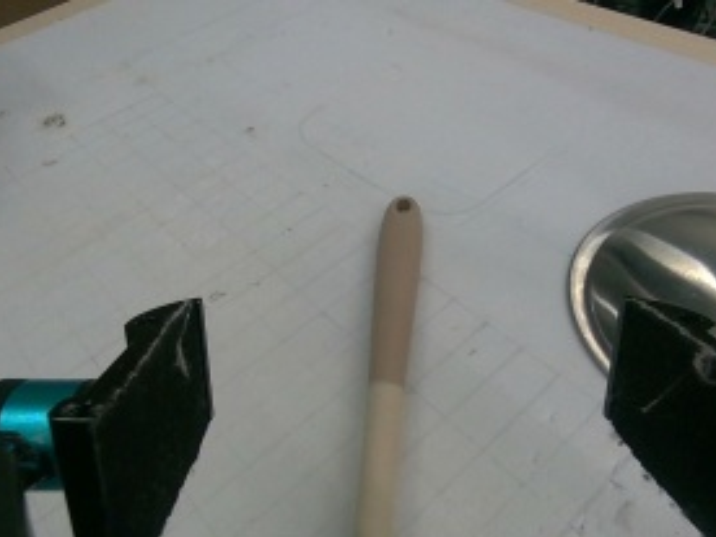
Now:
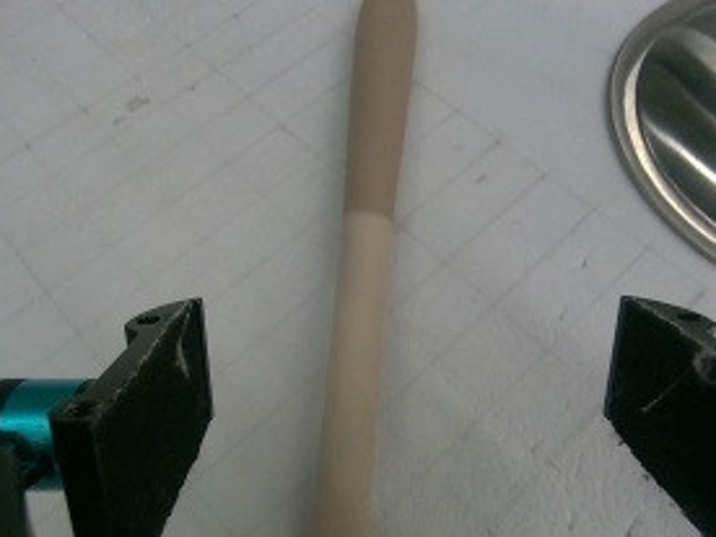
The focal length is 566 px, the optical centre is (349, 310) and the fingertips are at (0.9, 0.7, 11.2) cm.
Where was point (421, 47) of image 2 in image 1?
[426, 251]
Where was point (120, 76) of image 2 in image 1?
[205, 275]
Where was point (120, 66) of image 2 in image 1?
[205, 267]
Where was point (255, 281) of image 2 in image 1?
[303, 432]
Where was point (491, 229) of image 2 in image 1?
[481, 391]
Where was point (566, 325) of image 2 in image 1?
[538, 467]
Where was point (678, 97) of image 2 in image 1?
[624, 283]
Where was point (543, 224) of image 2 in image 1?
[519, 387]
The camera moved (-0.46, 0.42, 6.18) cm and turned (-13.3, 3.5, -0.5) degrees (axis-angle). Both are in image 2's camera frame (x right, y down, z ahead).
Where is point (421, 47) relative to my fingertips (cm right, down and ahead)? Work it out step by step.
In image 1: (426, 251)
Lens distortion: small
Corrected for the turn = (426, 251) rotated by (13.3, -3.5, 0.5) degrees = (395, 114)
Parallax in y = 114 - 47 = 67 px
Pixels from centre = 114 - 310 = -196 px
Depth = (focal length * move down - pixels from centre * move ahead) / parallax = (566 * 0.42 - (-196) * 6.18) / 67 = (237.72 - (-1211.28)) / 67 = 1449 / 67 = 21.6 cm
Right of the camera = (x - centre x) * depth / focal length = (421 - 349) * 21.6 / 566 = 2.7 cm
Down from the camera = (y - centre y) * depth / focal length = (47 - 310) * 21.6 / 566 = -10.0 cm
From the fingertips = (right, down, depth) - fingertips = (2.7, -10.0, 21.6) - (0.9, 0.7, 11.2) = (1.8, -10.7, 10.4) cm
Between the fingers? no
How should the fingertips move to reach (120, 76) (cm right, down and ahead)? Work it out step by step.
In image 1: (205, 275)
Lens distortion: small
Corrected for the turn = (205, 275) rotated by (13.3, -3.5, 0.5) degrees = (161, 135)
Parallax in y = 135 - 76 = 59 px
Pixels from centre = 135 - 310 = -175 px
Depth = (focal length * move down - pixels from centre * move ahead) / parallax = (566 * 0.42 - (-175) * 6.18) / 59 = (237.72 - (-1081.5)) / 59 = 1319.22 / 59 = 22.4 cm
Right of the camera = (x - centre x) * depth / focal length = (120 - 349) * 22.4 / 566 = -9.1 cm
Down from the camera = (y - centre y) * depth / focal length = (76 - 310) * 22.4 / 566 = -9.3 cm
From the fingertips = (right, down, depth) - fingertips = (-9.1, -9.3, 22.4) - (0.9, 0.7, 11.2) = (-10.0, -10.0, 11.2) cm
Between the fingers? no
